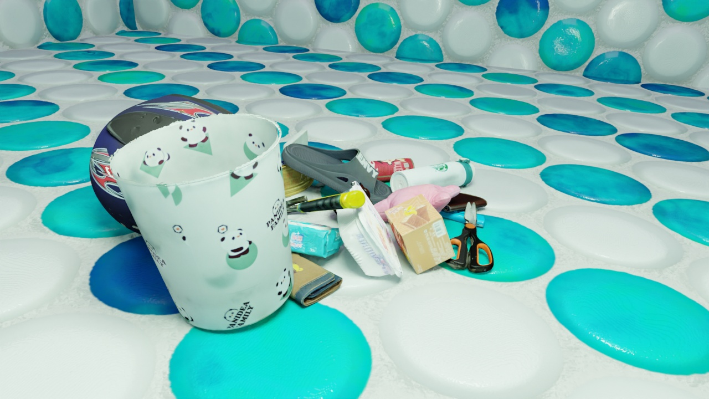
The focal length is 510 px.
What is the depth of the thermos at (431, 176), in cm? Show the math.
Edges: (390, 176), (473, 171)
True size across the view ≈ 19.3 cm
Size in pixels = sqrt((473 - 390)^2 + (176 - 171)^2) = 83 px
Depth = focal length * true size / size in pixels = 510 * 19.3 / 83 = 118.6 cm
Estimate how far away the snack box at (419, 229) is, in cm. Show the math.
Edges: (406, 201), (436, 265)
True size across the view ≈ 12.7 cm
Size in pixels = sqrt((436 - 406)^2 + (265 - 201)^2) = 71 px
Depth = focal length * true size / size in pixels = 510 * 12.7 / 71 = 91.2 cm
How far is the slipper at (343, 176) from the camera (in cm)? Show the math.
Edges: (281, 154), (390, 189)
True size across the view ≈ 25.3 cm
Size in pixels = sqrt((390 - 281)^2 + (189 - 154)^2) = 114 px
Depth = focal length * true size / size in pixels = 510 * 25.3 / 114 = 113.2 cm
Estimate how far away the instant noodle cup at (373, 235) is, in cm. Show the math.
Edges: (348, 190), (402, 271)
True size across the view ≈ 17.1 cm
Size in pixels = sqrt((402 - 348)^2 + (271 - 190)^2) = 97 px
Depth = focal length * true size / size in pixels = 510 * 17.1 / 97 = 89.9 cm
